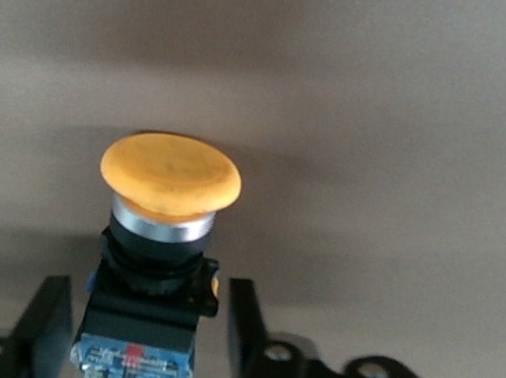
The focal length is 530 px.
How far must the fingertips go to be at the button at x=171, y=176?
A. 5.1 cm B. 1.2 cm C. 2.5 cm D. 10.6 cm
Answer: A
